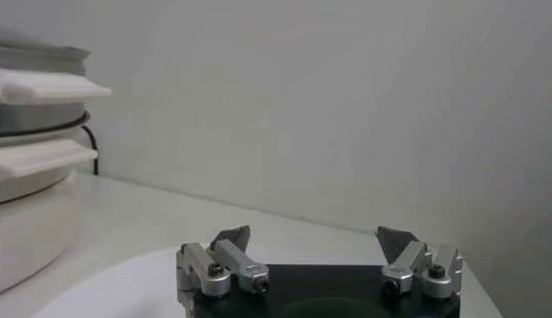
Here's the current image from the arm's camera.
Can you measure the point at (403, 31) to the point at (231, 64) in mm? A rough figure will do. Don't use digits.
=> Two hundred sixty-eight millimetres.
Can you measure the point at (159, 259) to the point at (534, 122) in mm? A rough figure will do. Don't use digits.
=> Five hundred ten millimetres.
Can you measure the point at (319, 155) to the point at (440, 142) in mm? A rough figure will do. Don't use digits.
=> One hundred eighty-two millimetres.
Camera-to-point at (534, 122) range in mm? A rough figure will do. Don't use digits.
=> Four hundred thirty-six millimetres.
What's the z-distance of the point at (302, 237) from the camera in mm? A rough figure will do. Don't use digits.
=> Four hundred ninety-six millimetres.
